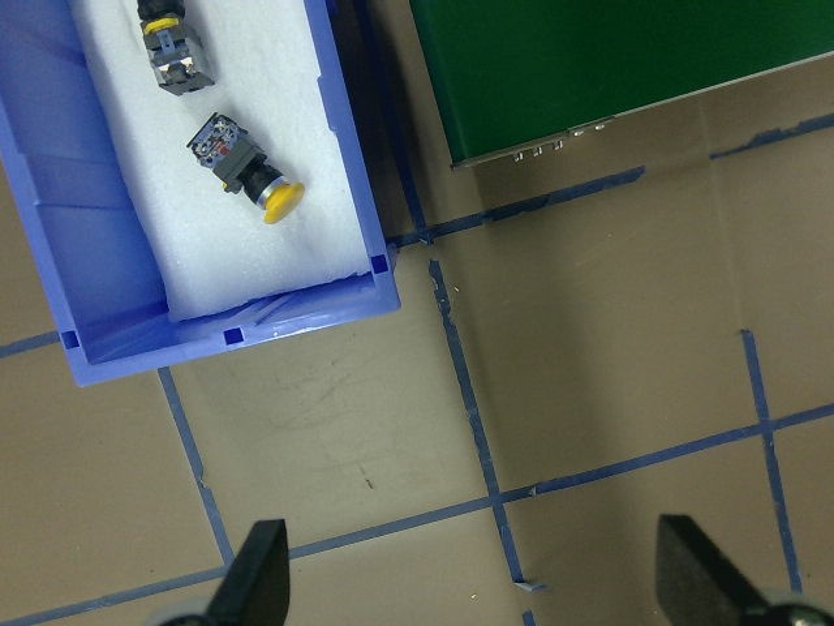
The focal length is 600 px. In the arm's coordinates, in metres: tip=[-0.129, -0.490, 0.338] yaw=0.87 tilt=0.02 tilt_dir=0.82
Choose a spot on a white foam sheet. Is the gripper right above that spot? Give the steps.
White foam sheet: pixel (222, 260)
Going straight down, the gripper lands at: (430, 337)
Gap right in the picture ≈ -0.158 m
Gap up in the picture ≈ 0.068 m
Picture right, in the arm's axes = (cos(yaw), sin(yaw)) = (cos(0.87), sin(0.87)) = (0.645, 0.764)
Picture up, in the arm's axes = (-sin(yaw), cos(yaw)) = (-0.764, 0.645)
Move = gap right × picture right + gap up × picture up = -0.158 × (0.645, 0.764) + 0.068 × (-0.764, 0.645) = (-0.154, -0.077) m
New position = tip + move = (-0.129, -0.490) + (-0.154, -0.077) = (-0.283, -0.567) m
Length of the move = √((-0.154)² + (-0.077)²) = 0.172 m
Lined up (within 0.02 m)? 0.172 ≥ 0.02, so no
